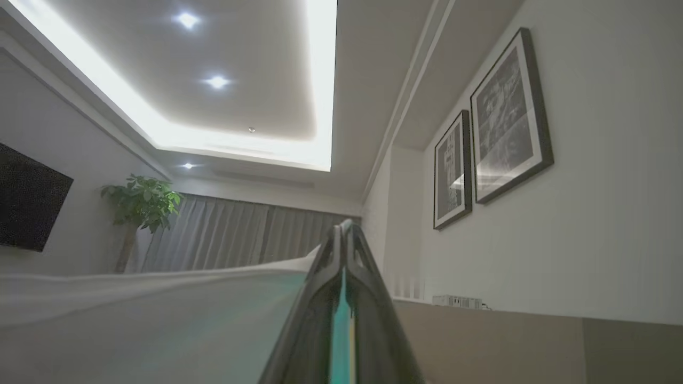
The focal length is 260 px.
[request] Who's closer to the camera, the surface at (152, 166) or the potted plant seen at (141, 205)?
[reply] The closer one is the potted plant seen at (141, 205).
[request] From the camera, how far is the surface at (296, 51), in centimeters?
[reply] Roughly 195.9 centimeters from the viewpoint.
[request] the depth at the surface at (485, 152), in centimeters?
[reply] It's about 122.2 centimeters away.
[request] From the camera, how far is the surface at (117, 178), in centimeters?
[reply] Estimated at 301.8 centimeters.
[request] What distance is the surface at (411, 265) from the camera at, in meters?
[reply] Looks like 1.960 meters.
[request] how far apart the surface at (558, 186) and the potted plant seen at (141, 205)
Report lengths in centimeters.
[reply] approx 380.5 centimeters
